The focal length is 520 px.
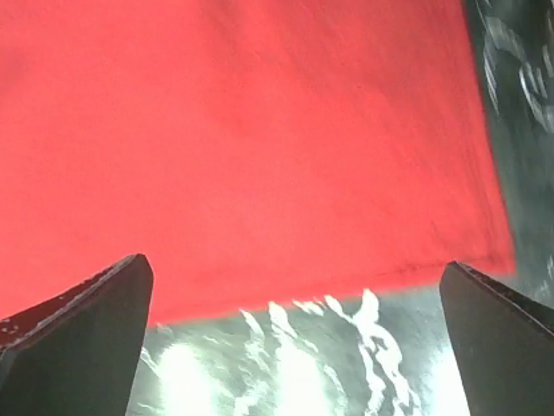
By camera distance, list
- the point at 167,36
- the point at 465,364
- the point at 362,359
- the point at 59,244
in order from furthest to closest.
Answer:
the point at 59,244 → the point at 362,359 → the point at 167,36 → the point at 465,364

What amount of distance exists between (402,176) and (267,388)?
0.16m

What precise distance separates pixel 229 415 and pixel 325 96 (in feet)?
0.72

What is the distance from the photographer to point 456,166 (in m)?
0.23

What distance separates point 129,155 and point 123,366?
0.16 m

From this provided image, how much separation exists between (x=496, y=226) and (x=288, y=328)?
0.13 m

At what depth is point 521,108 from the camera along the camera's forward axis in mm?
215

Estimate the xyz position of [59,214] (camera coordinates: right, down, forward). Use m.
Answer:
(-0.125, 0.003, 0.303)

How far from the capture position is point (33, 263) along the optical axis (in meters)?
0.33

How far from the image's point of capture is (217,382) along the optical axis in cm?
33.1

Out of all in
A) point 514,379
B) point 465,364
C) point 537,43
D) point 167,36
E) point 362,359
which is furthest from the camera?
point 362,359

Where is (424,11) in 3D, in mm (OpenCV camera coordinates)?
(60, -80, 209)

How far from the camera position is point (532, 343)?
9.0 centimetres

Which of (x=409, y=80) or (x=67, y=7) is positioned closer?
(x=409, y=80)

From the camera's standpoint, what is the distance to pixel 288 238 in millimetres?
271

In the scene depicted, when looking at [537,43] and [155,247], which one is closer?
[537,43]

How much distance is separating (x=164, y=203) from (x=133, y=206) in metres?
0.02

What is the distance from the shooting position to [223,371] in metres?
0.33

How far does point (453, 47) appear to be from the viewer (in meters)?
0.21

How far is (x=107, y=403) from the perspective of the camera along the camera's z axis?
11.9 cm

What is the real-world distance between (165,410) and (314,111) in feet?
0.77

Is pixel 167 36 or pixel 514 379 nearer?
pixel 514 379

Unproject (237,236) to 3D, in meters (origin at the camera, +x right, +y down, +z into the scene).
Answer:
(-0.021, 0.015, 0.278)
